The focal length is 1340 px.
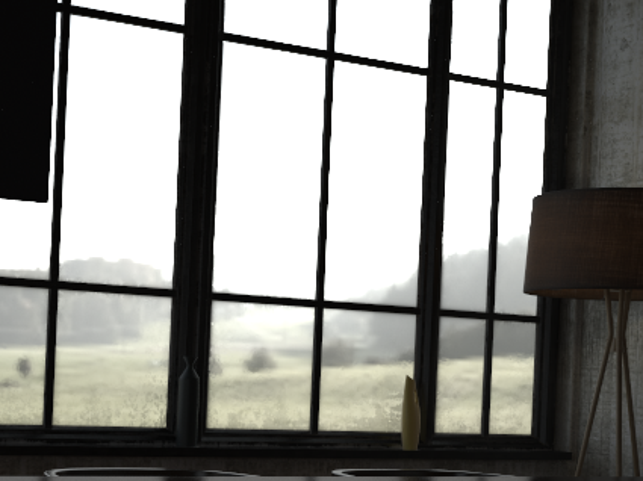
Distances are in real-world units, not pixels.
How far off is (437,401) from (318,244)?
0.92 metres

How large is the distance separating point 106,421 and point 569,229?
6.31 feet

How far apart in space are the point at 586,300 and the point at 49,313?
2577mm

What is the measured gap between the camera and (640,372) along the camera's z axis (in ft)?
19.5

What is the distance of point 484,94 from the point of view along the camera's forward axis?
616 centimetres

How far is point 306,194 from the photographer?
18.4 feet

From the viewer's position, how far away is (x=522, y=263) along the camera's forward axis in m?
6.23

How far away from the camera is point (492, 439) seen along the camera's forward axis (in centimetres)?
606

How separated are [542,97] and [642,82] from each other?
1.48ft

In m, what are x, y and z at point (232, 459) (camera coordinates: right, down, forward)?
(-0.35, 0.86, 5.22)

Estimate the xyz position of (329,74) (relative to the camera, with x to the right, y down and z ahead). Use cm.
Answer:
(3, -68, 569)

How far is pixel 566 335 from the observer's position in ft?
20.6

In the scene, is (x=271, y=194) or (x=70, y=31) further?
(x=271, y=194)

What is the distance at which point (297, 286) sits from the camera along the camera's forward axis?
5.55m

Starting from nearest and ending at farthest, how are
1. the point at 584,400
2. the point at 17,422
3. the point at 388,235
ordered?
the point at 17,422 < the point at 388,235 < the point at 584,400

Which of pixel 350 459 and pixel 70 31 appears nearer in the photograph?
pixel 70 31

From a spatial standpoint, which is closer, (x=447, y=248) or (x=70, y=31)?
(x=70, y=31)

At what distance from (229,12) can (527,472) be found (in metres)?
2.41

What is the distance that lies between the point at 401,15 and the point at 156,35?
119cm

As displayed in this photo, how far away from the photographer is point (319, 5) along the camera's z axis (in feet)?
18.7

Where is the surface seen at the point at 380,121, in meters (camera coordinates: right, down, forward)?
(0.24, -0.50, 5.83)

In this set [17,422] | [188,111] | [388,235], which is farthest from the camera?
[388,235]

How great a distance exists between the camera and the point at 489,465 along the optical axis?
593 cm
